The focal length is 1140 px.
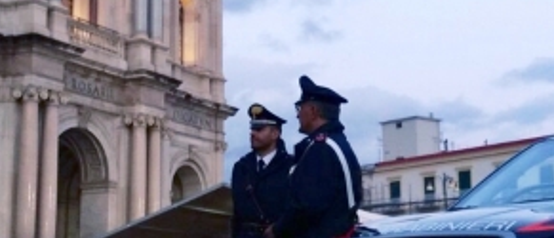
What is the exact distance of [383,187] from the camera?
6349 cm

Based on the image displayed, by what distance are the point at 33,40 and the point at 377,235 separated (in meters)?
23.3

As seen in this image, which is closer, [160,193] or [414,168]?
[160,193]

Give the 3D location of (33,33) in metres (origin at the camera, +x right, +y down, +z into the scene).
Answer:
(-5.89, -2.07, 27.68)

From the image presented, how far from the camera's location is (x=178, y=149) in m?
35.3

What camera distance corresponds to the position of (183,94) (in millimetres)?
35460

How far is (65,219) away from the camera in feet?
111

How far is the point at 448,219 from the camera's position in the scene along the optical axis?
566cm

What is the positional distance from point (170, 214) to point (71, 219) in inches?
584

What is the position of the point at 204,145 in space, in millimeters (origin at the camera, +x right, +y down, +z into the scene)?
(-2321, 854, 36732)

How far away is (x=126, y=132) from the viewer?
31973mm

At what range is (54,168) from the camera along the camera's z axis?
2853cm

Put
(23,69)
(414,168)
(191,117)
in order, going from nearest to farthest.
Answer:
1. (23,69)
2. (191,117)
3. (414,168)

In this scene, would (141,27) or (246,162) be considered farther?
(141,27)

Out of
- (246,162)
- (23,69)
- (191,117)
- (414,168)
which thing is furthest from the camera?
(414,168)

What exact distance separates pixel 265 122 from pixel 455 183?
169 ft

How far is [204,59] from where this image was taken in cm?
3795

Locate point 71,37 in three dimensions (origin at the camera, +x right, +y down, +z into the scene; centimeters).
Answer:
(-542, -216, 3020)

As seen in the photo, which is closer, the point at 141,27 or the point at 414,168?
the point at 141,27

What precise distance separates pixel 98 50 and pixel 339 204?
81.8 feet

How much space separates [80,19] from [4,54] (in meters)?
3.45

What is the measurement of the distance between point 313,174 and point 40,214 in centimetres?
2213

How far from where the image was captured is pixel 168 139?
34282 mm
